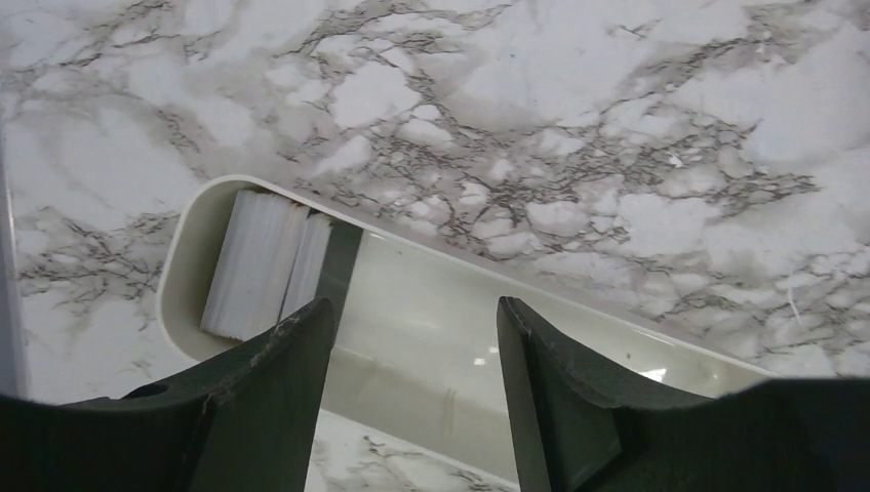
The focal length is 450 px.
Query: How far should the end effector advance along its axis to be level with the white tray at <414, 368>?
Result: 5.2 cm.
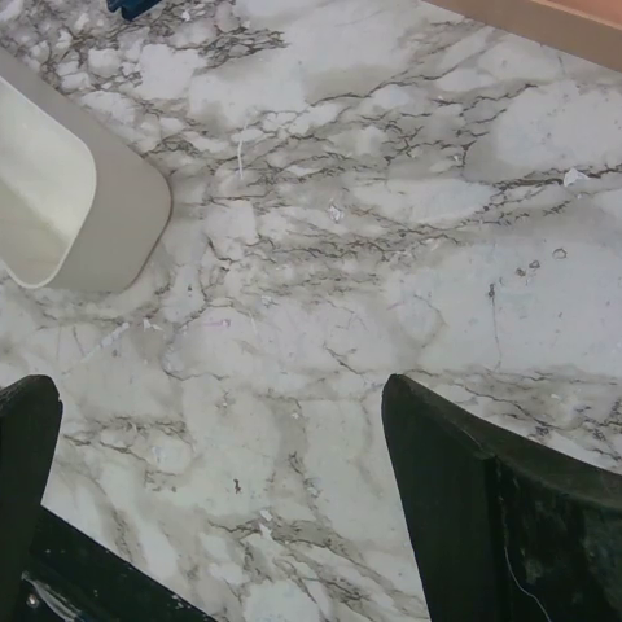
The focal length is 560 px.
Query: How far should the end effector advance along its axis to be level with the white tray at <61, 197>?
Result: 29.0 cm.
